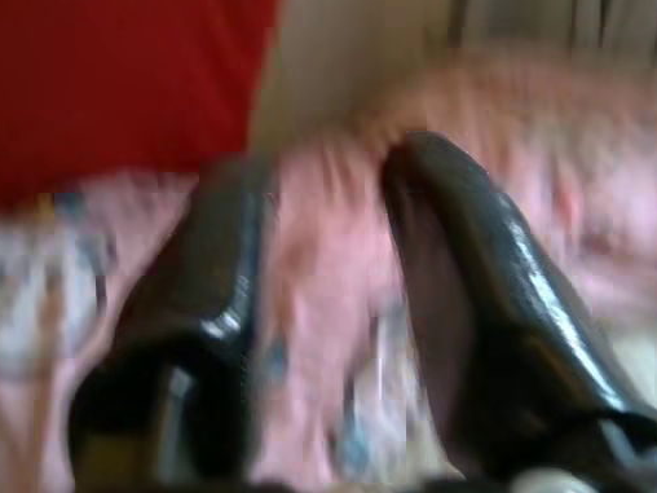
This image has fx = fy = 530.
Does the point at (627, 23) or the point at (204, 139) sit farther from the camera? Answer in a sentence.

Between the point at (204, 139) and the point at (627, 23), the one that lies farther from the camera is the point at (627, 23).

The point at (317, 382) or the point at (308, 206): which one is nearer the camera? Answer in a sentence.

Looking at the point at (317, 382) and the point at (308, 206), the camera sits closer to the point at (317, 382).

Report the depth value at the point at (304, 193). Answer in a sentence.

The camera is separated from the point at (304, 193) by 736 mm.

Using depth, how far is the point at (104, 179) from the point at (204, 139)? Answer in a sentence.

A string stretched from the point at (104, 179) to the point at (204, 139) would measure 161 mm.

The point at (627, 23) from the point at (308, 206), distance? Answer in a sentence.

The actual distance between the point at (627, 23) and the point at (308, 206) is close to 925 mm.

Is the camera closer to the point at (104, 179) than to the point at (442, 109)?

Yes.

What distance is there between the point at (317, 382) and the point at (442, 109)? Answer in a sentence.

Between the point at (317, 382) and the point at (442, 109), the distance is 621 mm.

